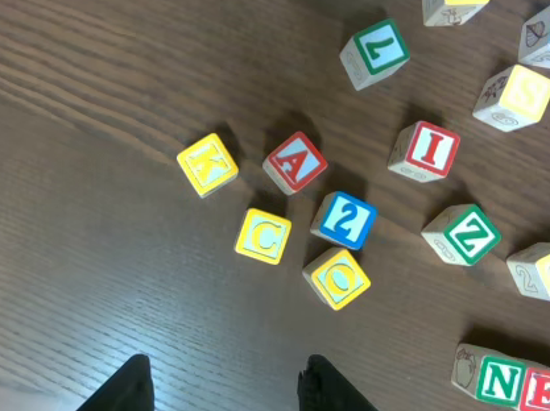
Q1. To set a cup at the far right of the pair in the image, next to which object should it go, the green-faced cube @ [373, 55] or the yellow block @ [207, 162]?
A1. the green-faced cube

Q2. If you flipped this picture across its horizontal axis, on which side of the yellow block @ [207, 162] would the blue-framed block @ [333, 228] be: left or right?
A2. right

Q3. After a horizontal flip of this photo, the blue-framed block @ [333, 228] would be on which side of the gripper: right or left?
A3. left

Q4. A scanner reads this picture one horizontal line at a time, beginning with the bottom line. Which of the green-faced cube @ [373, 55] or the blue-framed block @ [333, 228] does it reach first?
A4. the blue-framed block

Q5. If this image were rotated 180 degrees, which side of the green-faced cube @ [373, 55] would the gripper be on, left or right?
A5. right

